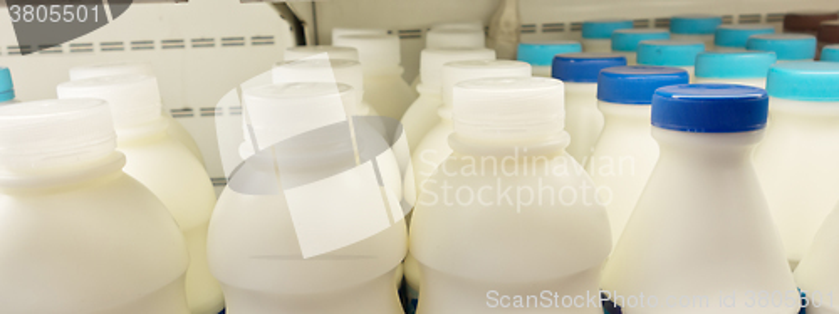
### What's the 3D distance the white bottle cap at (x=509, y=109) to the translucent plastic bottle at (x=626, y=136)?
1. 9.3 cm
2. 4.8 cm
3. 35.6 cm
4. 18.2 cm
1

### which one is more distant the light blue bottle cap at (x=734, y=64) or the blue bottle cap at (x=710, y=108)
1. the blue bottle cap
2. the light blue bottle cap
2

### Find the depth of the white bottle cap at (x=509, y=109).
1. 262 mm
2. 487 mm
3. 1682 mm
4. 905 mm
1

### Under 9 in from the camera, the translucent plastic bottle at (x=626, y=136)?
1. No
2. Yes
1

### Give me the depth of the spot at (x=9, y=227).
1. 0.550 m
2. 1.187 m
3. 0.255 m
3

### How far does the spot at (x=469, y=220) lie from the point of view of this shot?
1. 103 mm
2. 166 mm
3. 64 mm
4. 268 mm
4

